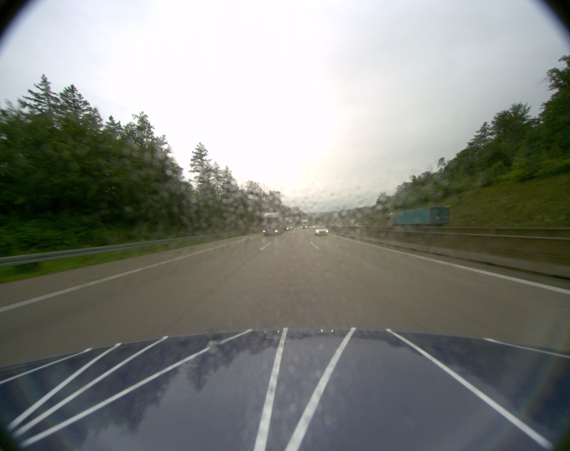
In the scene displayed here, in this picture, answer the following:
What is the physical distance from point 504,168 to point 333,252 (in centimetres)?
6614

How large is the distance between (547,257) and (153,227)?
27508 millimetres

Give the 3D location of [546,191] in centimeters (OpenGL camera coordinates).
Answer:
(3691, 515, -2840)

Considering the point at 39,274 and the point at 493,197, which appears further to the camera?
the point at 493,197

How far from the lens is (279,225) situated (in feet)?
115

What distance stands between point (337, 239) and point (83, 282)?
1949 centimetres

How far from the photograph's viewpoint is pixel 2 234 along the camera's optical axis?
30.5 feet

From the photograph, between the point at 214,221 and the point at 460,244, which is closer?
the point at 460,244

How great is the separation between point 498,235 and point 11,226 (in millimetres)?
24345

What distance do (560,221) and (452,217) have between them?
1001cm

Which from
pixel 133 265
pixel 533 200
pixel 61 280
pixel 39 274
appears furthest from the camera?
pixel 533 200

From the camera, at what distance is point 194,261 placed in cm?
1024

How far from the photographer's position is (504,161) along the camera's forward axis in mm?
58334

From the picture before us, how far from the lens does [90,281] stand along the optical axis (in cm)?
668

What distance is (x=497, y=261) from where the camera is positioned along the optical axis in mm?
6641

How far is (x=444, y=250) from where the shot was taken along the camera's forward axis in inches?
354

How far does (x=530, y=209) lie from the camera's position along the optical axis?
27.4m

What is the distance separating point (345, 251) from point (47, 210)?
62.0ft

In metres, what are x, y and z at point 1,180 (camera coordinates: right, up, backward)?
(-16.08, 2.64, -11.30)

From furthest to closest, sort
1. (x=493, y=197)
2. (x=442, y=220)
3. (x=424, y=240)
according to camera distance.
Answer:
(x=493, y=197), (x=442, y=220), (x=424, y=240)

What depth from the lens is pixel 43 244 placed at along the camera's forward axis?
428 inches

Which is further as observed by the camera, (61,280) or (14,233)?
(14,233)

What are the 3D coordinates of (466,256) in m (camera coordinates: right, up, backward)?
(7.12, -1.14, -7.89)
